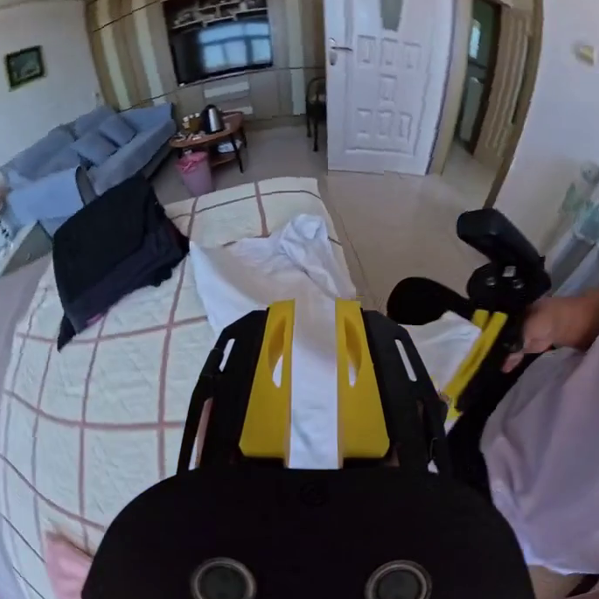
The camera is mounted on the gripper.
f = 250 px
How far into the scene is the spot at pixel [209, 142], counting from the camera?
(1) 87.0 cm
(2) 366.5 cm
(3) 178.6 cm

(3)

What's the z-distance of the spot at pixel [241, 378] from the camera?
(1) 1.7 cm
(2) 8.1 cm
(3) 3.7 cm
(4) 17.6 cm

(2)

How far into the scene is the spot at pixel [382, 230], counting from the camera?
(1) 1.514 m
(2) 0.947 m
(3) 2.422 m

(1)

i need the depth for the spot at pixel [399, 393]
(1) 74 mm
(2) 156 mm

(1)

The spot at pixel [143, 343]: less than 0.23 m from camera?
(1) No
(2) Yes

(1)

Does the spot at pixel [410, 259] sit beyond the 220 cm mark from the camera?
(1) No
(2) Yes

(1)

